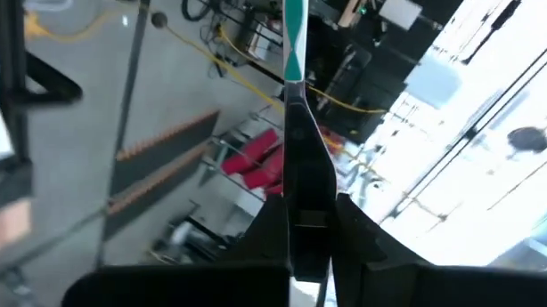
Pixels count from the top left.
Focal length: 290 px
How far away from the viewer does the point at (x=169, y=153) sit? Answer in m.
Approx. 2.64 m.
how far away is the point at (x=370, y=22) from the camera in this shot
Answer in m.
Approx. 2.29 m.
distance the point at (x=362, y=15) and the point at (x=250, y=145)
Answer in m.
Approx. 1.91 m.
